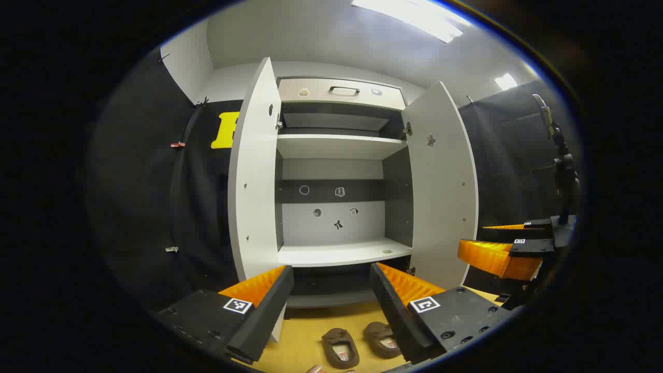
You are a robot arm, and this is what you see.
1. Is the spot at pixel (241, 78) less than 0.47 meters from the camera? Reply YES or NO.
NO
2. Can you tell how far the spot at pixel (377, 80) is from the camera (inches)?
61.0 inches
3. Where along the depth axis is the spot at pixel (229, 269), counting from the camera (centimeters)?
76.4 centimeters
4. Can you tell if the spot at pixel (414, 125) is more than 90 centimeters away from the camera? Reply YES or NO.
NO
